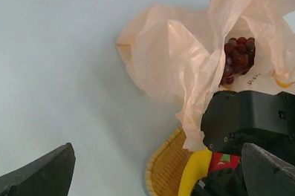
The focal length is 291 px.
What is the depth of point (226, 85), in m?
0.58
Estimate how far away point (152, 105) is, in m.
0.54
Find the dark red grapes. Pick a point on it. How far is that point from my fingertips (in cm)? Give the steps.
Where the fingertips would meet: pixel (156, 151), depth ≈ 14.9 cm
Dark red grapes: pixel (239, 56), depth ≈ 56.1 cm
Ahead = object depth − fingertip depth = 56.1 − 14.9 = 41.2 cm
Right of the fingertips ≈ 15.6 cm
Down from the fingertips ≈ -13.5 cm
Distance = √(ahead² + right² + down²) = √(41.2² + 15.6² + (-13.5)²) = 46.1 cm
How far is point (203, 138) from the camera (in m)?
0.29
